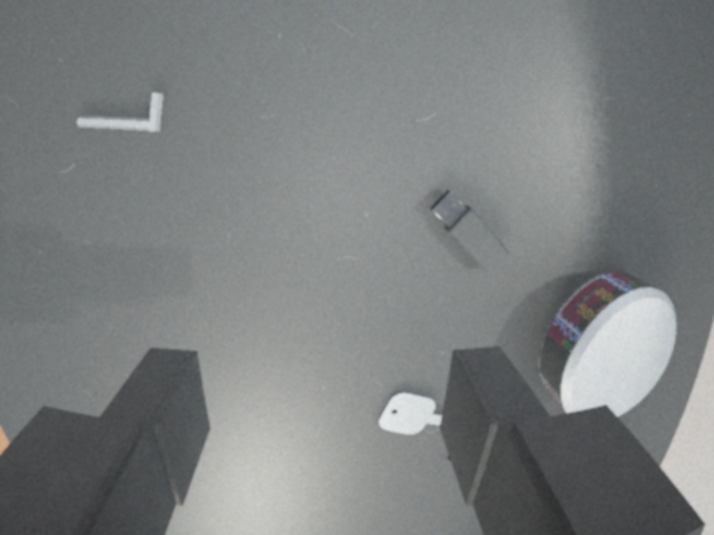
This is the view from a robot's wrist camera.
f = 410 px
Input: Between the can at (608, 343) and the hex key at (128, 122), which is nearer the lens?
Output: The hex key
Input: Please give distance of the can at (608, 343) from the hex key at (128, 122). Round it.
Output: 0.25 meters
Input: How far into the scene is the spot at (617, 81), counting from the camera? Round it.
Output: 0.17 meters
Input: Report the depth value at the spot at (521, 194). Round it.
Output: 0.19 meters
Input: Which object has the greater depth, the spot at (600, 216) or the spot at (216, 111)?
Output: The spot at (600, 216)
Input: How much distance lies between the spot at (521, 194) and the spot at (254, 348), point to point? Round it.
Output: 0.15 meters
